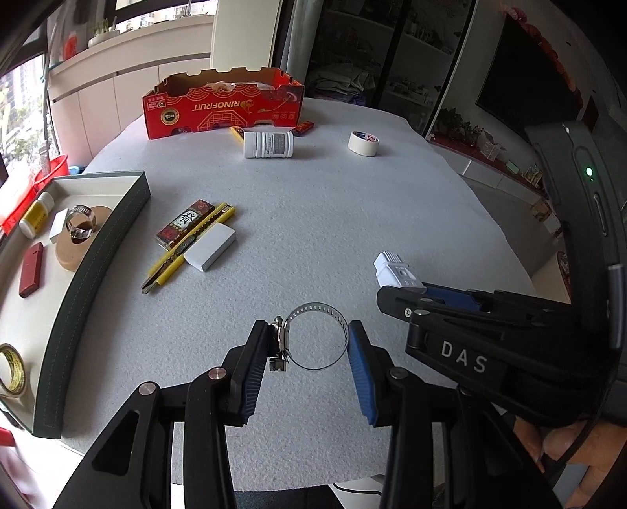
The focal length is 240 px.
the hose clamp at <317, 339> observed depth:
17.7 centimeters
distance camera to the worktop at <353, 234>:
25.8 centimeters
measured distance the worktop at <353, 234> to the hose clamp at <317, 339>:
12.4 centimeters
